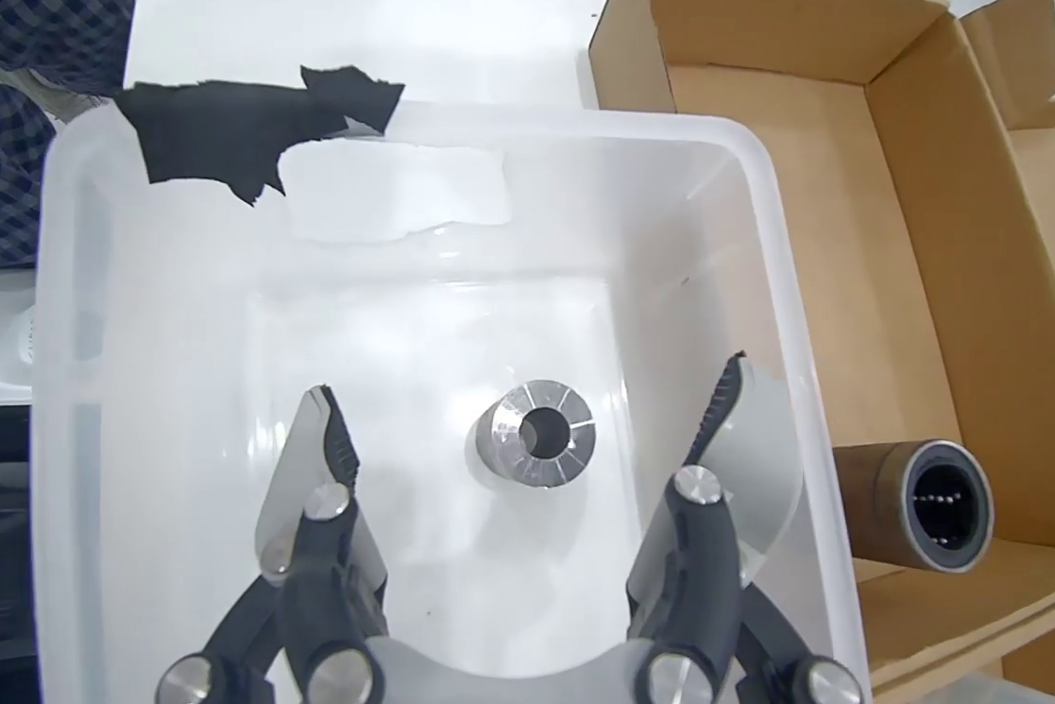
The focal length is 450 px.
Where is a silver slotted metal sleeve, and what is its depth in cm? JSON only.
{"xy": [536, 435], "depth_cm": 16.1}
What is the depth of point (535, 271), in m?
0.218
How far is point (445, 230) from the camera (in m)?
0.173
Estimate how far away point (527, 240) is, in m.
0.190
